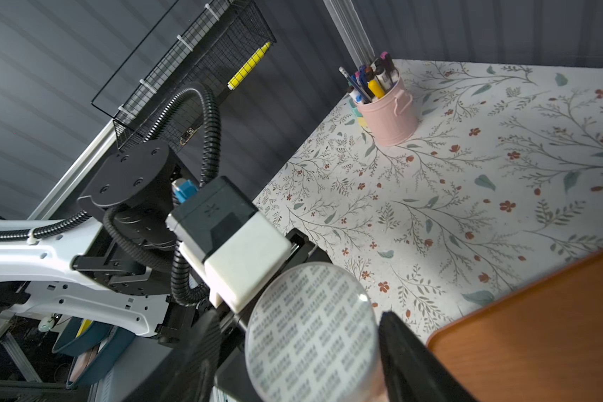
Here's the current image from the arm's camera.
<question>Find the displacement vector from the gripper fingertips to the white printed lid, in cm, with components along the camera axes, x right, y down, z forward.</question>
<answer>0.3, 0.1, -1.5</answer>
